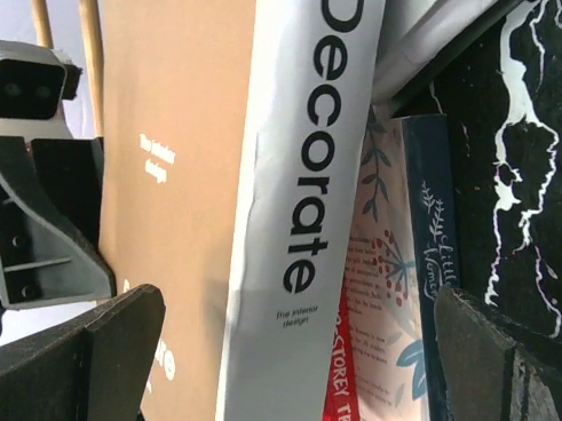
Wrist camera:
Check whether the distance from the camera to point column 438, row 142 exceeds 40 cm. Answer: Nope
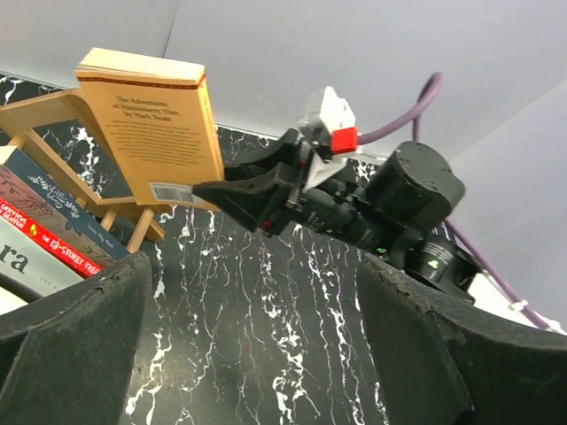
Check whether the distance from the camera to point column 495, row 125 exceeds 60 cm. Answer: Yep
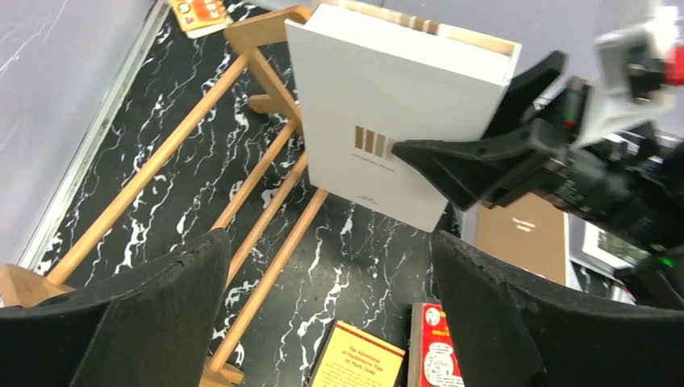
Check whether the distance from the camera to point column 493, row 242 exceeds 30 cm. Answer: Yep
